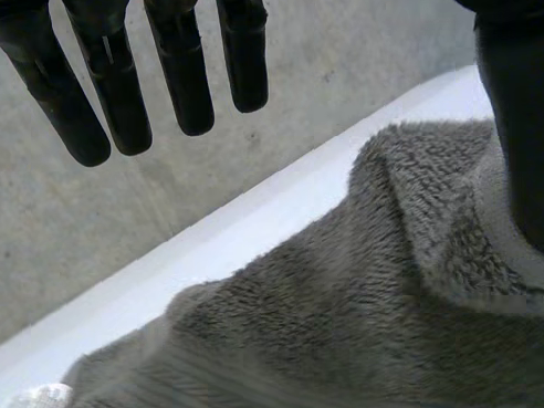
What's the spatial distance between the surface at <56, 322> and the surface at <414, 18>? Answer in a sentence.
Between the surface at <56, 322> and the surface at <414, 18>, the distance is 90 centimetres.
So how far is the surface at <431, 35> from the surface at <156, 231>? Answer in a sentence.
The surface at <156, 231> lies at a distance from the surface at <431, 35> of about 74 centimetres.
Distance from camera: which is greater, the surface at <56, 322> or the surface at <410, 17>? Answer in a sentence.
Of the surface at <56, 322> and the surface at <410, 17>, the one with the larger depth is the surface at <410, 17>.
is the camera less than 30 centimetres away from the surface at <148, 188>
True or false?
false
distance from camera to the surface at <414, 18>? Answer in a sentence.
Relative to the camera, the surface at <414, 18> sits at a depth of 96 centimetres.
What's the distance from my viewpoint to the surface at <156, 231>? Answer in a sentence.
The camera is separated from the surface at <156, 231> by 67 centimetres.
